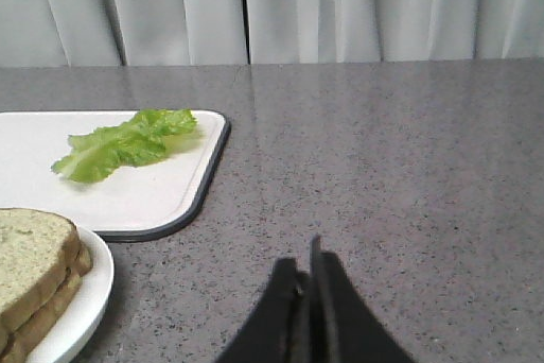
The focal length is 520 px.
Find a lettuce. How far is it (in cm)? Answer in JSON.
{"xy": [142, 141], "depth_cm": 53.5}
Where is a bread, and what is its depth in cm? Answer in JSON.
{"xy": [27, 260], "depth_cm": 34.8}
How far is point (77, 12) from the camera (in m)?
0.771
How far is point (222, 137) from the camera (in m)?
0.576
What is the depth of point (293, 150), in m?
0.555
